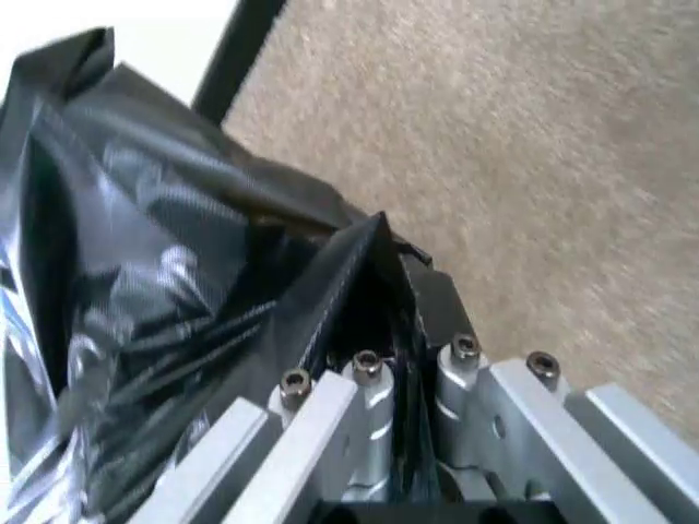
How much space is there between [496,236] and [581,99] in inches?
3.80

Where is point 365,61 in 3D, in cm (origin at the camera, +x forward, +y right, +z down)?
(37.5, 2.2, -16.2)

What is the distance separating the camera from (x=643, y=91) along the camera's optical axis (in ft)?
0.79

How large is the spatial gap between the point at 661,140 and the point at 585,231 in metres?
0.06

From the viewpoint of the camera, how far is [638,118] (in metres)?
0.24

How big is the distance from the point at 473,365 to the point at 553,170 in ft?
0.77

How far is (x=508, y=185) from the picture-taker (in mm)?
291

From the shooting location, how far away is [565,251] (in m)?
0.27

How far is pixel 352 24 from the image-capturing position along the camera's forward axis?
386 mm

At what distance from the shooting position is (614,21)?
252 millimetres

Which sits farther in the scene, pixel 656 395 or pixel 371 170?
pixel 371 170

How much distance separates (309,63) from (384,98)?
0.11 metres

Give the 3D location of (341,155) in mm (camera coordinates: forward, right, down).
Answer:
(391, -4, -91)

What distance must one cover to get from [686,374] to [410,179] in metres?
0.23

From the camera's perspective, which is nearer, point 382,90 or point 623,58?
point 623,58

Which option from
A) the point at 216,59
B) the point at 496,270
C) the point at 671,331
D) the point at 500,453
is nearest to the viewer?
the point at 500,453

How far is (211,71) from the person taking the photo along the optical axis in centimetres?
46.0

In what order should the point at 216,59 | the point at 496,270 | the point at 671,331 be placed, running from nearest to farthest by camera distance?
the point at 671,331 → the point at 496,270 → the point at 216,59

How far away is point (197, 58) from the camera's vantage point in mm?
443

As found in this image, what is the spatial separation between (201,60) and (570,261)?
0.44 metres

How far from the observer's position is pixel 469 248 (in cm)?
30.8

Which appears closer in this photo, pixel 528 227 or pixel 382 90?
pixel 528 227

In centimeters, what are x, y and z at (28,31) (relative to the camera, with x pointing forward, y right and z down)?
(34.1, -30.6, -17.1)
